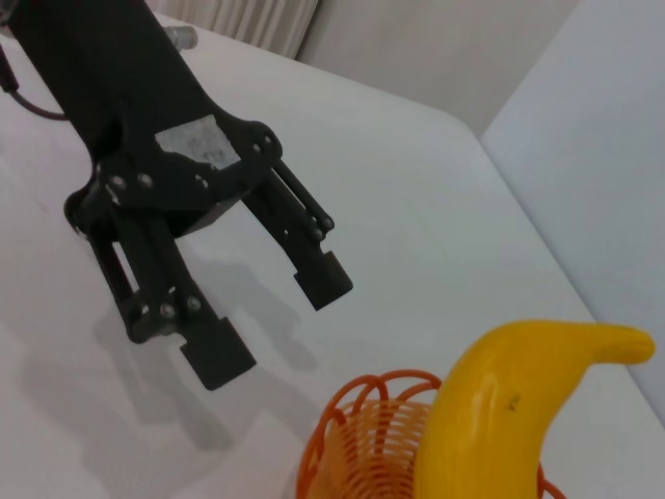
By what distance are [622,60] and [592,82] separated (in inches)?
1.30

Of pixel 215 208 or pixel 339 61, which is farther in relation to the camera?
pixel 339 61

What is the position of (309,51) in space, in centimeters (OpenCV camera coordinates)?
(-9.6, -63.1, 199.8)

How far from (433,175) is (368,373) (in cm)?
25.7

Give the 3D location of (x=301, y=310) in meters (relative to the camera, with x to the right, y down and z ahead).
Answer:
(-0.021, 0.033, 0.348)

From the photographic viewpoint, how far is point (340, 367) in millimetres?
329

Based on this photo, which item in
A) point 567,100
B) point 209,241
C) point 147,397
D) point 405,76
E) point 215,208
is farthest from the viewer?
point 405,76

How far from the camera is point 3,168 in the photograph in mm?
328

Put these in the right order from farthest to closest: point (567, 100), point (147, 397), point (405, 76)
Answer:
point (405, 76) > point (567, 100) > point (147, 397)

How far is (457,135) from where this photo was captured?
24.97 inches

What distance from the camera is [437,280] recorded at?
1.410 feet

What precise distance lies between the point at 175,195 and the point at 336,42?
1.67m

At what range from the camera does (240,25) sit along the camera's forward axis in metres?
1.85

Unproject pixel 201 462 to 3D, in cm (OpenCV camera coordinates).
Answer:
(-5.6, 8.6, 25.7)

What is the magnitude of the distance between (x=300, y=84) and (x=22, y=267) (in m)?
0.33

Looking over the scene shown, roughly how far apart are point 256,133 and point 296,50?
185.8 centimetres

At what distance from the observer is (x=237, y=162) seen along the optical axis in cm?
23.2

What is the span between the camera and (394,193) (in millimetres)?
491

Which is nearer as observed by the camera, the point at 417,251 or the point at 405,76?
the point at 417,251

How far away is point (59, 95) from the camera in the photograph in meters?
0.22

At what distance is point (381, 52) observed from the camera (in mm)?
1471

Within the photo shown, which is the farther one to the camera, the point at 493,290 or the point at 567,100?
the point at 567,100

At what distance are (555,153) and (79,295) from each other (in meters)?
0.46
